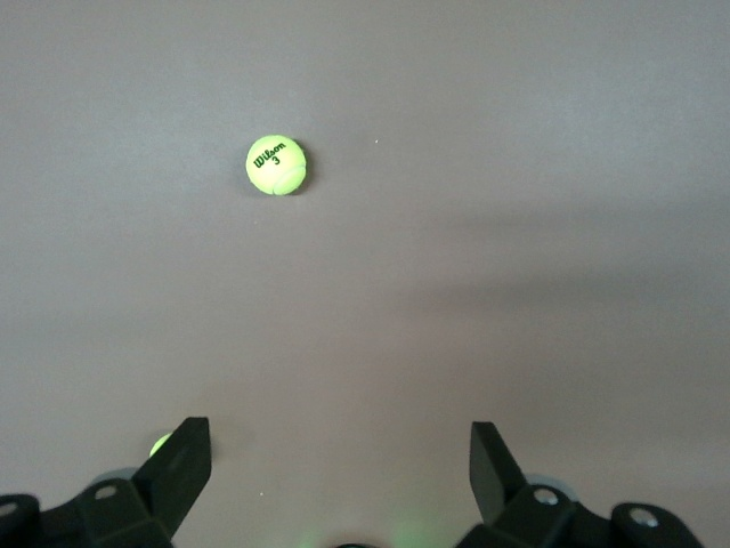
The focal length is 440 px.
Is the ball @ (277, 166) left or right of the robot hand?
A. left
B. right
A.
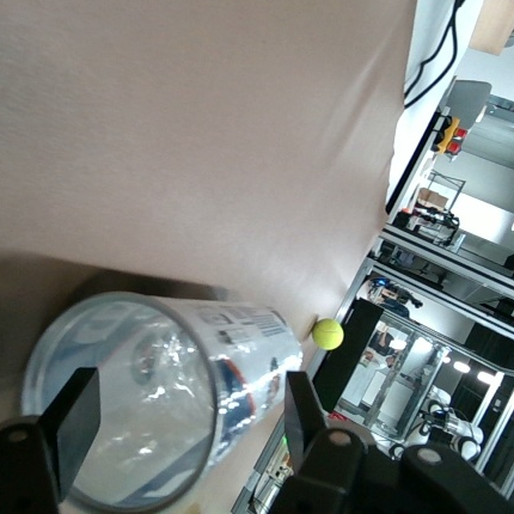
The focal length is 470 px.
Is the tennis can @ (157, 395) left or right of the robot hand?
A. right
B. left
B.
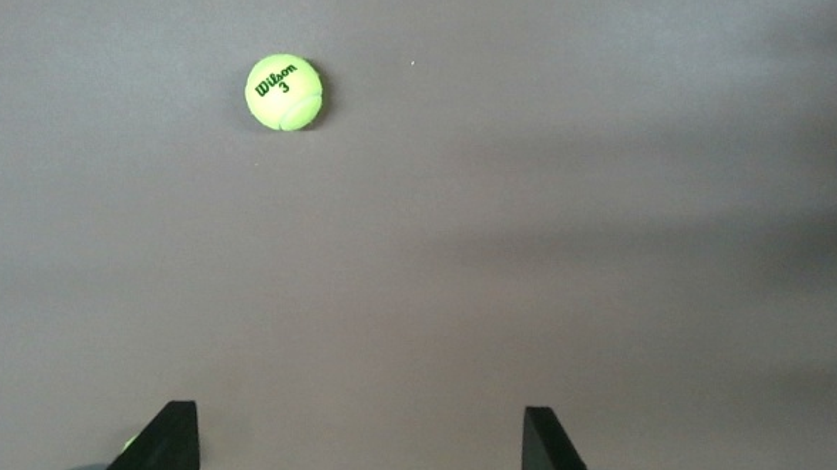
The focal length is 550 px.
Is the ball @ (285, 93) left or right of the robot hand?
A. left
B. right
A.
